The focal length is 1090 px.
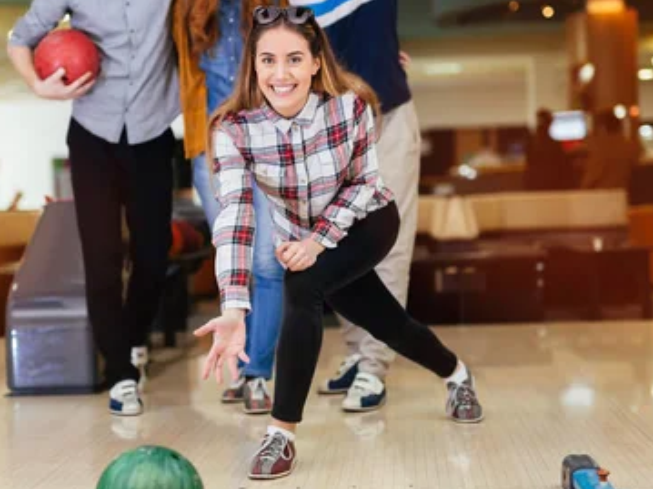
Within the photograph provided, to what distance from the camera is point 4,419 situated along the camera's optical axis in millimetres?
3187

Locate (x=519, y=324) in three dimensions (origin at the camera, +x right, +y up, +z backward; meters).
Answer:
(0.90, -0.37, -5.12)

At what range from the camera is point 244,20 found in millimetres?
3079

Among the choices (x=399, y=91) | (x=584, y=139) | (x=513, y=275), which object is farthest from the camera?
(x=584, y=139)

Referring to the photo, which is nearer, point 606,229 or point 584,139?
point 606,229

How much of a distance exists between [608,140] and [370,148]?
18.6ft

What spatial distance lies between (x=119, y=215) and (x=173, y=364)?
1060 mm

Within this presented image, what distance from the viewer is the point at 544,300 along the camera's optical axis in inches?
223

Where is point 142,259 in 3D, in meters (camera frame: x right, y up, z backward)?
(-0.56, -0.04, -3.34)

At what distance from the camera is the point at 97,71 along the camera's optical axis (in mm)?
3203

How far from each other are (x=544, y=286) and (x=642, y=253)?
0.62m

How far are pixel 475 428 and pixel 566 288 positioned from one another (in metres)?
3.01

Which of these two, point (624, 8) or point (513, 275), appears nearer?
point (513, 275)

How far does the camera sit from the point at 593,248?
19.4ft

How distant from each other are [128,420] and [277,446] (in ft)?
2.74

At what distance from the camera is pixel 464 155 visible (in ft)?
60.5

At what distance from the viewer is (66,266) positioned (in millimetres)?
3744

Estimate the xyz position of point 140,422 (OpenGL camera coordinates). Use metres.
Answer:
(-0.52, -0.50, -3.05)

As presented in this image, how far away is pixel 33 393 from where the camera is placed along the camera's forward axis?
3583 millimetres

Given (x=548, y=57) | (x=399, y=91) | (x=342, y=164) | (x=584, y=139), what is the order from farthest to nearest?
1. (x=548, y=57)
2. (x=584, y=139)
3. (x=399, y=91)
4. (x=342, y=164)

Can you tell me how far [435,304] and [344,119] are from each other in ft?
10.3

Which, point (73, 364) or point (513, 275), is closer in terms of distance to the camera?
point (73, 364)

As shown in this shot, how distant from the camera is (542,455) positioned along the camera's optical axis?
2522mm
